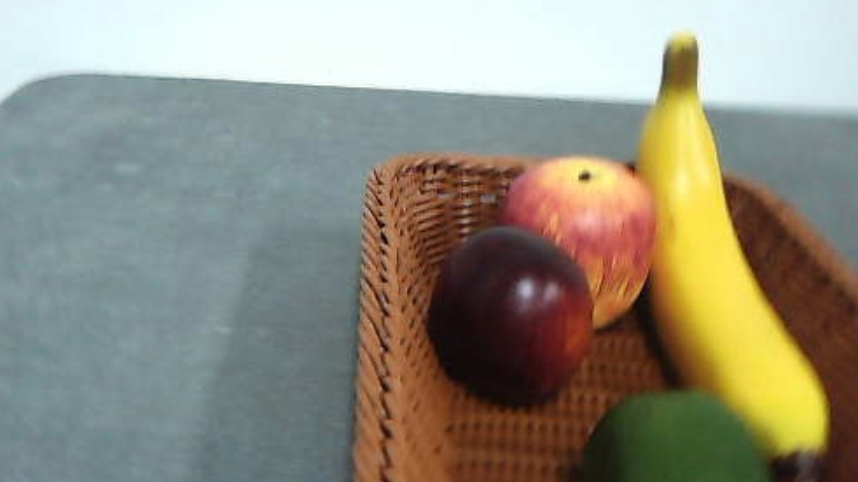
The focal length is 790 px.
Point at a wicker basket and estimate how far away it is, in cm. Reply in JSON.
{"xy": [409, 426], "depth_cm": 24.3}
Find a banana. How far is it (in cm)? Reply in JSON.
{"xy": [720, 278], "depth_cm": 32.4}
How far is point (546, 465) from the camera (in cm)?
29.3
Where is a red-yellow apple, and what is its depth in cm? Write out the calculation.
Position in the image: (586, 226)
Edges: (541, 163), (644, 282)
Span in pixels = √((644 - 541)² + (282 - 163)²) = 157 px
Actual span ≈ 6.8 cm
Depth = focal length × actual span / span in pixels = 790 × 6.8 / 157 = 34.2 cm
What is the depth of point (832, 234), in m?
0.50
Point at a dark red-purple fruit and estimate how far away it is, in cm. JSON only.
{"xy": [509, 316], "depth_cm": 29.4}
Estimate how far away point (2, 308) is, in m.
0.37
